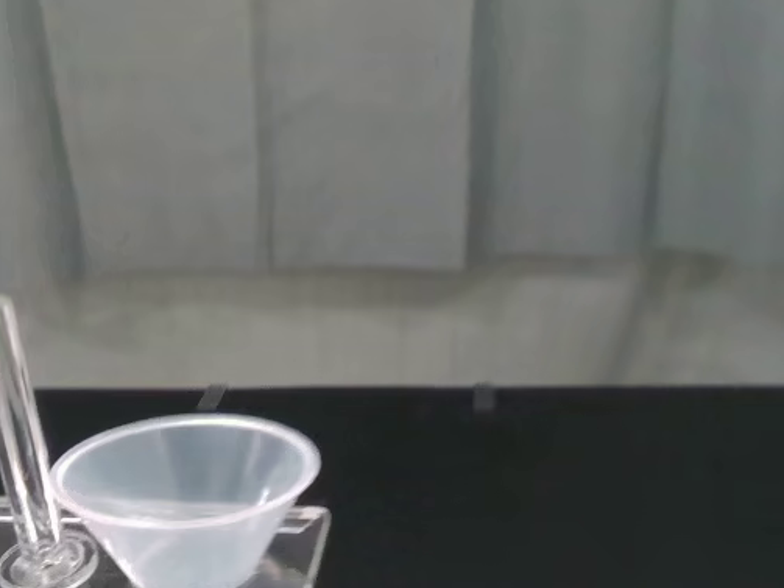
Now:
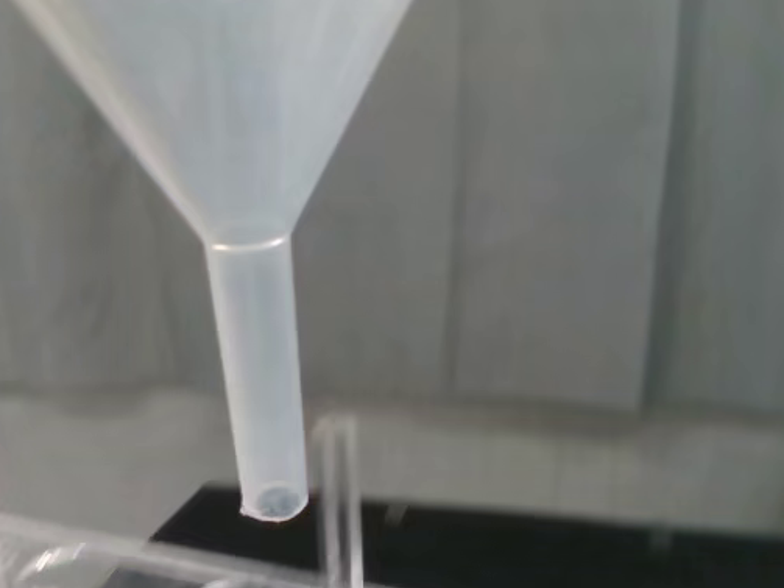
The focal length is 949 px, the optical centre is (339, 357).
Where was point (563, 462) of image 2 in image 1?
[399, 330]
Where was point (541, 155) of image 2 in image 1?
out of view
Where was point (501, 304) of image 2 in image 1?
[318, 166]
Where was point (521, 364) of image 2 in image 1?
[346, 229]
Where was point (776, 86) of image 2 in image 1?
out of view
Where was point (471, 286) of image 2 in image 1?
[285, 147]
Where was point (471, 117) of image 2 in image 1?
out of view
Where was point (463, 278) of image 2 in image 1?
[275, 138]
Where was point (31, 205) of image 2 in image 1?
out of view
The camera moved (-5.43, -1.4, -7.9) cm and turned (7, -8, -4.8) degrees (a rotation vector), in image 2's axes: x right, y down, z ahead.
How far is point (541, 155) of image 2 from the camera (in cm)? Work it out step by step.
In image 1: out of view, so can't triangulate
Estimated depth ≈ 101.9 cm
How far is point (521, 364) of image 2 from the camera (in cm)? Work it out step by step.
In image 1: (346, 229)
Lens distortion: small
Corrected for the turn = (346, 229) rotated by (-7, 8, 4.8) degrees = (485, 352)
Shift in x = 485 − 521 = -36 px
Pixels from centre = 485 − 339 = 146 px
Depth = (focal length × move right − pixels from centre × move ahead) / shift = (949 × (-5.43) − 146 × (-7.9)) / (-36) = (-5153.07 − (-1153.4)) / (-36) = -3999.67 / (-36) = 111.1 cm
